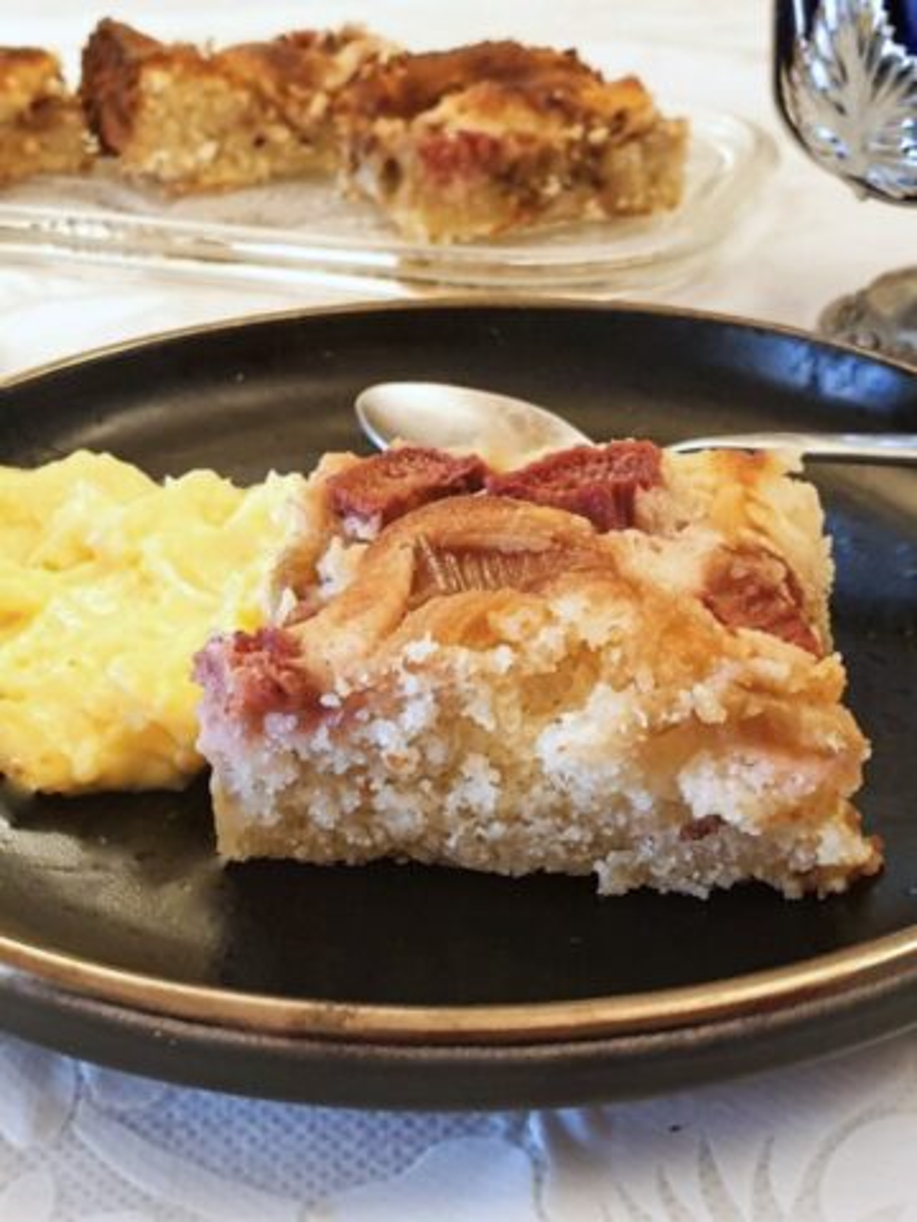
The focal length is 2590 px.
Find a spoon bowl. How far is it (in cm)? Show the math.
Pixel: (462, 421)
Endpoints: (355, 406), (589, 439)
Size in pixels = √((589 − 355)² + (439 − 406)²) = 236 px
Real size ≈ 3.8 cm
Depth = focal length × real size / size in pixels = 2590 × 3.8 / 236 = 41.7 cm
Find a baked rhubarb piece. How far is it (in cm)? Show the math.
Pixel: (548, 675)
Endpoints: (197, 670), (844, 681)
Size in pixels = √((844 − 197)² + (681 − 670)²) = 647 px
Real size ≈ 8.3 cm
Depth = focal length × real size / size in pixels = 2590 × 8.3 / 647 = 33.2 cm
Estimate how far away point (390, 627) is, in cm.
33.2
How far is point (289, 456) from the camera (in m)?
0.41
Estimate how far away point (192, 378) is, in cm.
42.3
